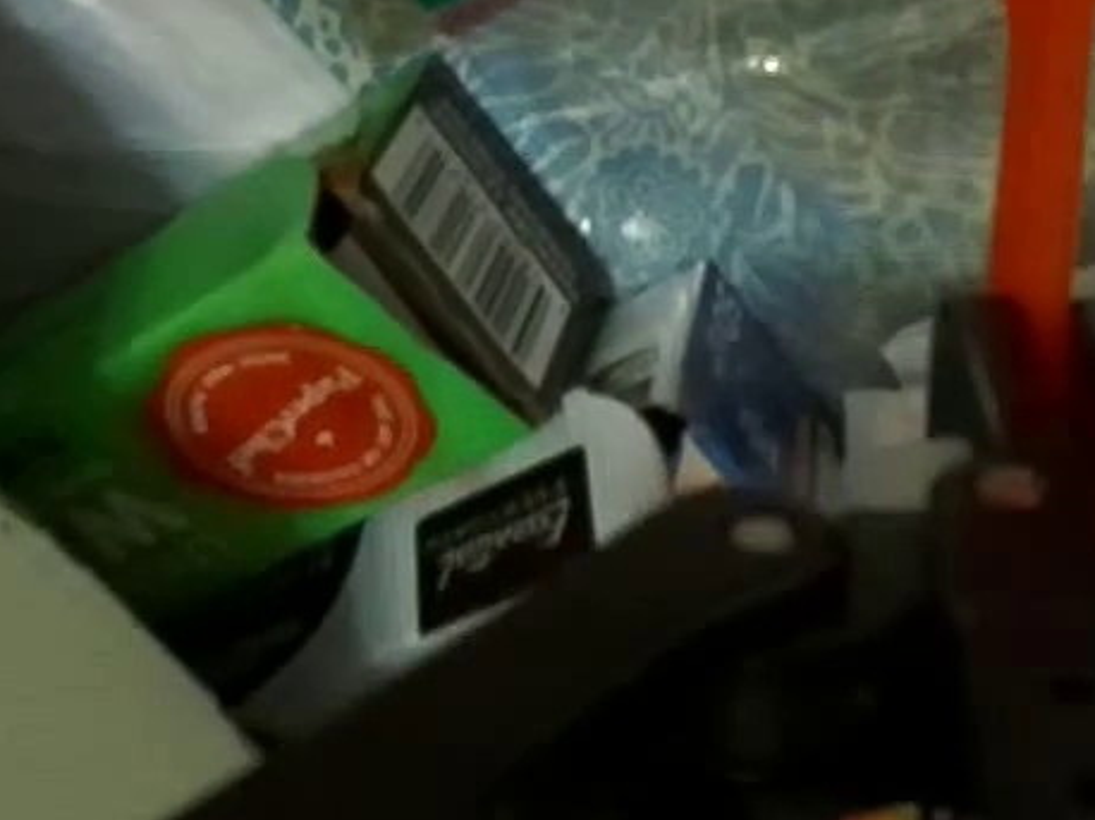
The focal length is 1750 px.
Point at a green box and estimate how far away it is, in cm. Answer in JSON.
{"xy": [211, 402], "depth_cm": 23.2}
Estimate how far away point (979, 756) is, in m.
0.091
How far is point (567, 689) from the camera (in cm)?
10.4
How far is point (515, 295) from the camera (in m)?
0.248
